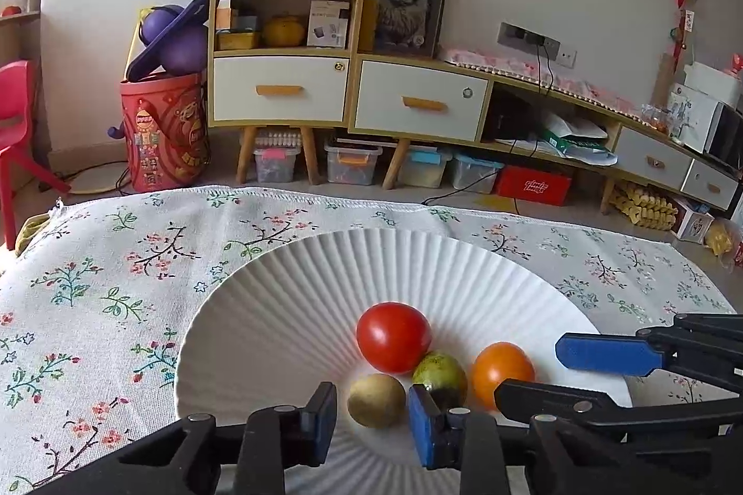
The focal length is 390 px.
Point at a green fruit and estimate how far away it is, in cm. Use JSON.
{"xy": [438, 370], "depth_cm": 17.4}
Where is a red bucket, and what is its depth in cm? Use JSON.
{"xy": [167, 127], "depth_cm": 90.2}
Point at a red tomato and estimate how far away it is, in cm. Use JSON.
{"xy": [394, 338], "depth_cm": 18.3}
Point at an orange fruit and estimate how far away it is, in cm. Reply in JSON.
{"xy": [502, 370], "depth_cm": 16.9}
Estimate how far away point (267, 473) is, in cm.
7.1
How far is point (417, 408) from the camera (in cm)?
12.4
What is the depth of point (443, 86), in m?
0.934
